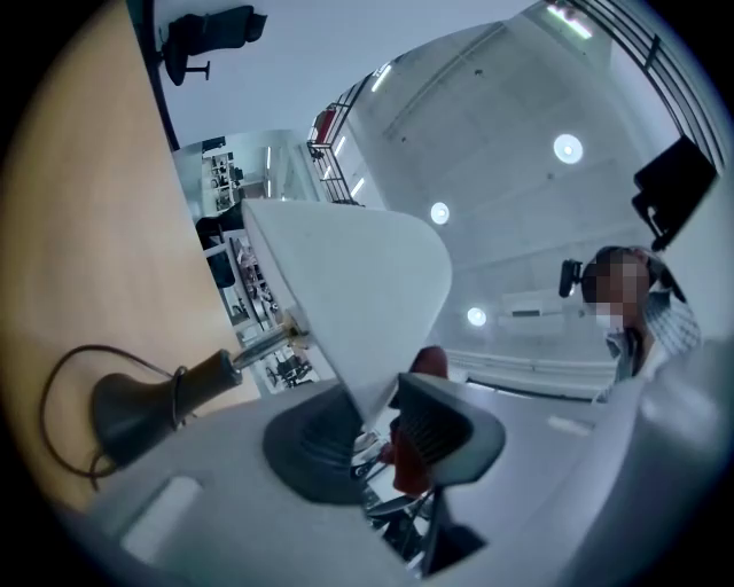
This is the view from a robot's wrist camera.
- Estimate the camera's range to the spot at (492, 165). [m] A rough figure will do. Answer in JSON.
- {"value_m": 2.9}
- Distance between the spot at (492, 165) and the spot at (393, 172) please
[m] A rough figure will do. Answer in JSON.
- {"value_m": 2.9}
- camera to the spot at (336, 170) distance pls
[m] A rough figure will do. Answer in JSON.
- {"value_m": 4.2}
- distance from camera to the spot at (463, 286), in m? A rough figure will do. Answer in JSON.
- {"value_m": 4.7}
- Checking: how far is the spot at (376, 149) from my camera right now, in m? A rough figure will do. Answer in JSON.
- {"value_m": 4.7}
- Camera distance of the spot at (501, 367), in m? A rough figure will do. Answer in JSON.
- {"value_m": 3.2}
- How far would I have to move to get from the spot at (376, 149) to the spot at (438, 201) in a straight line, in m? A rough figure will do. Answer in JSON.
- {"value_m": 2.8}
